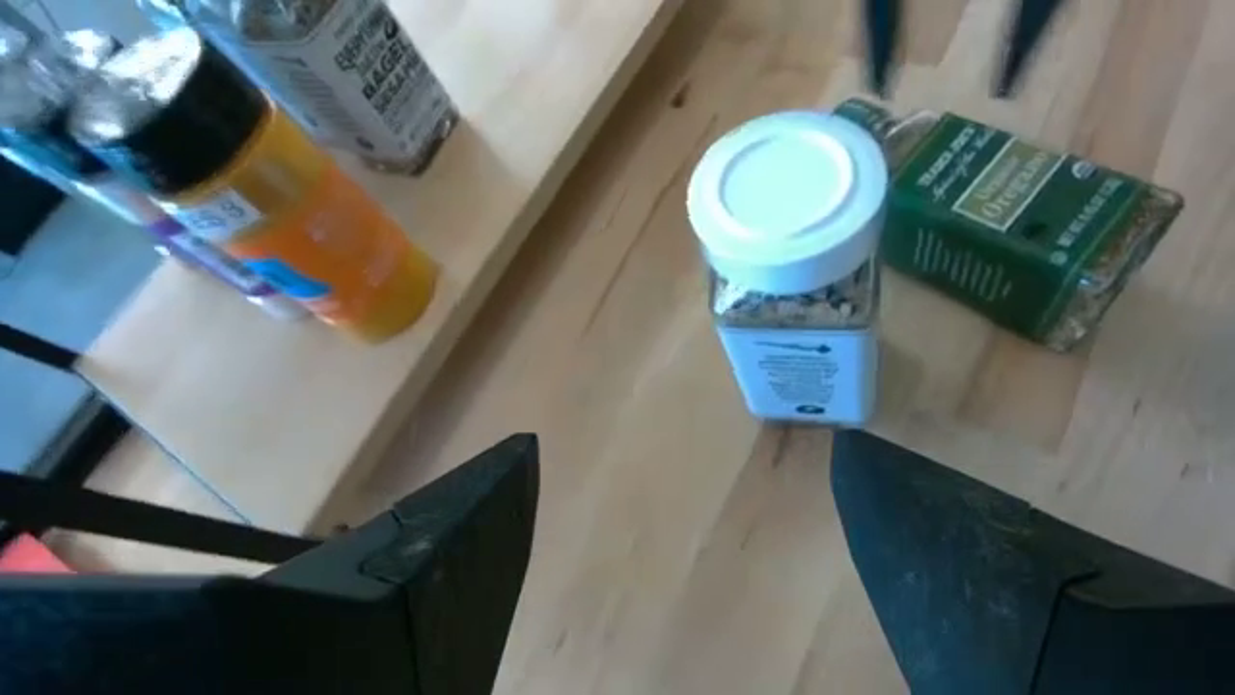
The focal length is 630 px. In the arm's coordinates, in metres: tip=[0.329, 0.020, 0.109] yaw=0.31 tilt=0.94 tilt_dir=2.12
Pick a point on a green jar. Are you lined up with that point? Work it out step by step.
Green jar: at (1014, 215)
Where the gripper would land if it went straight down: (762, 588)
Offset right in the picture ~ 0.092 m
Offset up in the picture ~ 0.092 m
Picture right, in the arm's axes = (cos(yaw), sin(yaw)) = (cos(0.31), sin(0.31)) = (0.952, 0.305)
Picture up, in the arm's axes = (-sin(yaw), cos(yaw)) = (-0.305, 0.952)
Move = offset right * picture right + offset up * picture up = 0.092 * (0.952, 0.305) + 0.092 * (-0.305, 0.952) = (0.060, 0.116) m
Target = tip + move = (0.329, 0.020) + (0.060, 0.116) = (0.389, 0.136) m
Length of the move = sqrt(0.060**2 + 0.116**2) = 0.131 m
Lined up (within 0.02 m)? 0.131 >= 0.02, so no
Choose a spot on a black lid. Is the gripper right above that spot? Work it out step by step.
Black lid: at (170, 112)
Where the gripper would land if it went straight down: (762, 588)
Offset right in the picture ~ -0.120 m
Offset up in the picture ~ 0.095 m
Picture right, in the arm's axes = (cos(yaw), sin(yaw)) = (cos(0.31), sin(0.31)) = (0.952, 0.305)
Picture up, in the arm's axes = (-sin(yaw), cos(yaw)) = (-0.305, 0.952)
Move = offset right * picture right + offset up * picture up = -0.120 * (0.952, 0.305) + 0.095 * (-0.305, 0.952) = (-0.143, 0.054) m
Target = tip + move = (0.329, 0.020) + (-0.143, 0.054) = (0.186, 0.074) m
Length of the move = sqrt((-0.143)**2 + 0.054**2) = 0.153 m
Lined up (within 0.02 m)? 0.153 >= 0.02, so no
